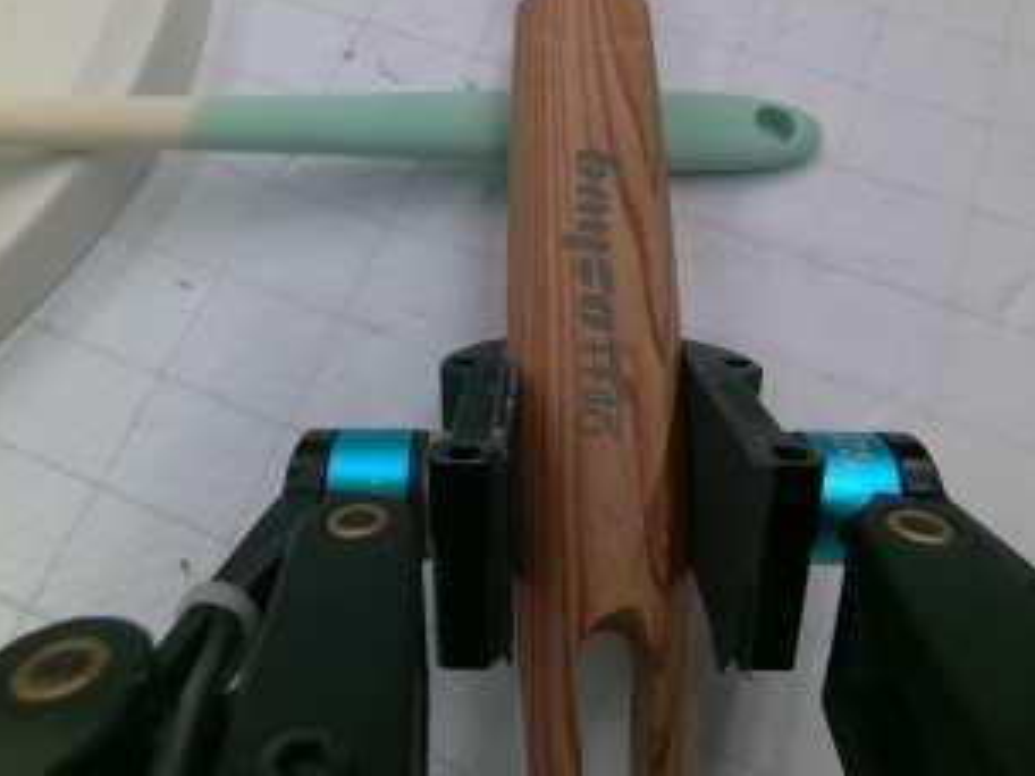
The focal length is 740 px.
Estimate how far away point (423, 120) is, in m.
0.123
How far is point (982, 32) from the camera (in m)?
0.143
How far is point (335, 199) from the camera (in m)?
0.132
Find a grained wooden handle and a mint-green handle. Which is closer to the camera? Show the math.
Grained wooden handle: pixel (594, 314), depth ≈ 8.8 cm
Mint-green handle: pixel (733, 134), depth ≈ 12.8 cm
Depths: 8.8 < 12.8
Closer: grained wooden handle
